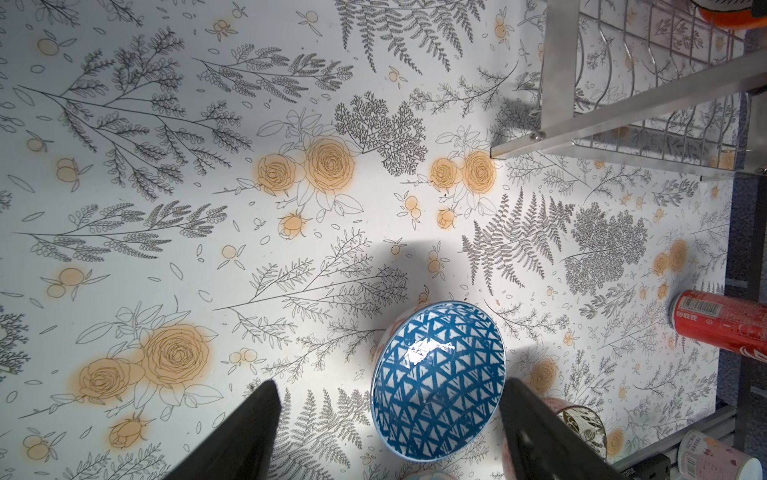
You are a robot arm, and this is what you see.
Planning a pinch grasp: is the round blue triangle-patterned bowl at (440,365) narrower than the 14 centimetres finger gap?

yes

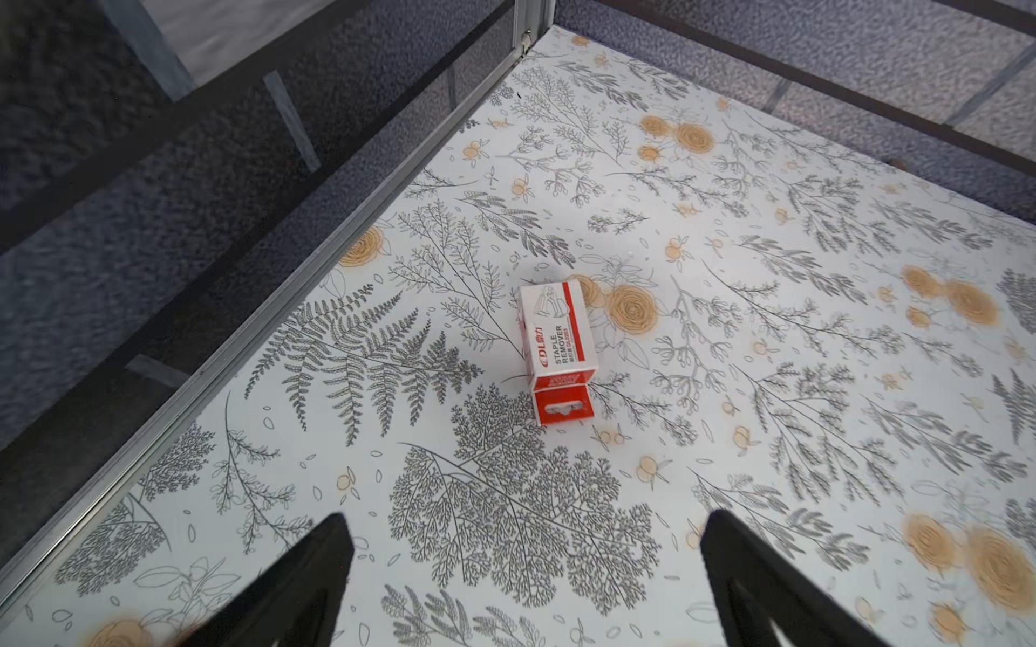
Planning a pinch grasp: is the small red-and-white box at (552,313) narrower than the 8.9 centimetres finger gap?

yes

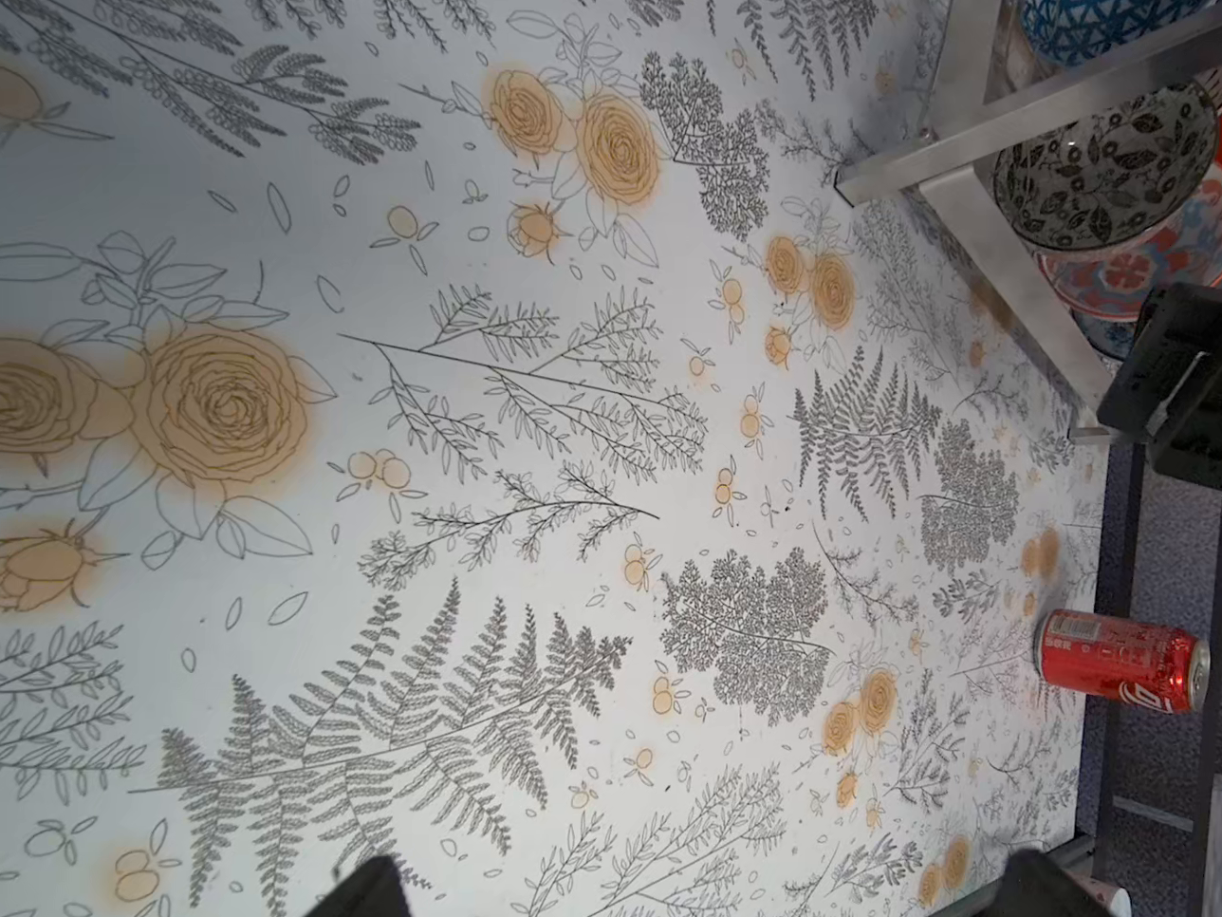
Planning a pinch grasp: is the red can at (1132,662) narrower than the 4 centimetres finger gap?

no

